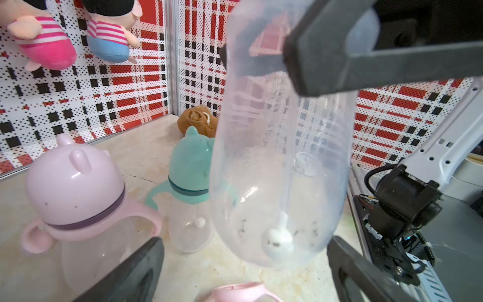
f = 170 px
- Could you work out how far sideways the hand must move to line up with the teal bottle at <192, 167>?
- Left by 6.3 cm.
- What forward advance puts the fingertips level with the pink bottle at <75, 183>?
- 5.5 cm.
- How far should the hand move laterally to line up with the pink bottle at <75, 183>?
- Left by 14.4 cm.
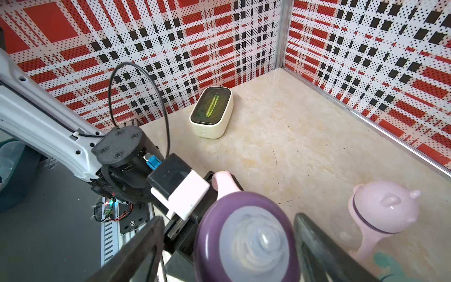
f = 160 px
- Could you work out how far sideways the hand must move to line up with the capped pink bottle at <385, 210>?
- Right by 22.6 cm.
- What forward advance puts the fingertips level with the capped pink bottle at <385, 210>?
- 9.9 cm.
